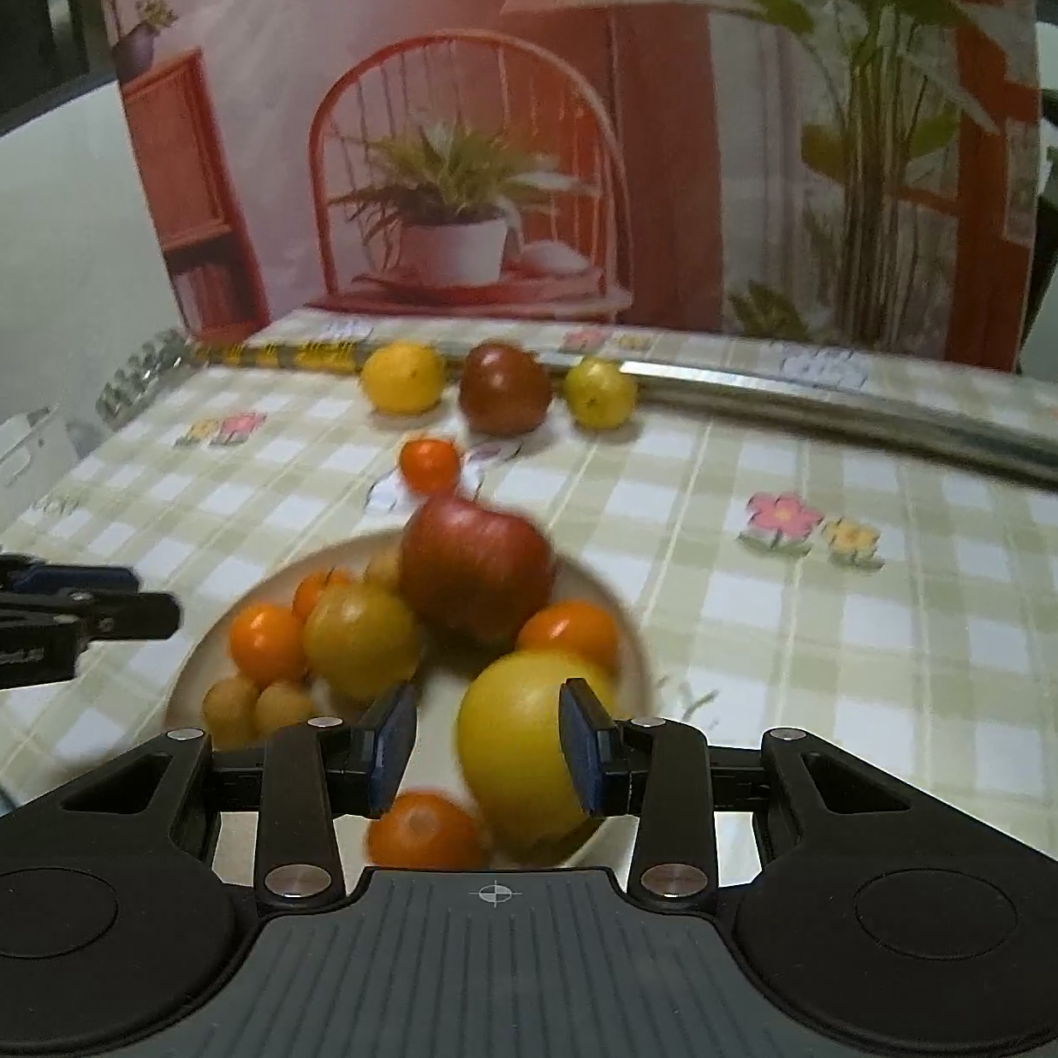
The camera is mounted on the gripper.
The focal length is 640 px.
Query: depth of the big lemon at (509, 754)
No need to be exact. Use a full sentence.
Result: Along the camera's viewing axis, the big lemon at (509, 754) is 18 centimeters out.
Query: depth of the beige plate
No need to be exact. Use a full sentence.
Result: Along the camera's viewing axis, the beige plate is 27 centimeters out.
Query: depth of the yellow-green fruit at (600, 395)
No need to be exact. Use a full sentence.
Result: Along the camera's viewing axis, the yellow-green fruit at (600, 395) is 39 centimeters out.
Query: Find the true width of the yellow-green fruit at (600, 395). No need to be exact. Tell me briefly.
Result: Edge to edge, the yellow-green fruit at (600, 395) spans 5 centimeters.
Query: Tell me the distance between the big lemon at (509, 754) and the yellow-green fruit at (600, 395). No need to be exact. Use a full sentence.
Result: Taking depth into account, the big lemon at (509, 754) and the yellow-green fruit at (600, 395) are 26 centimeters apart.
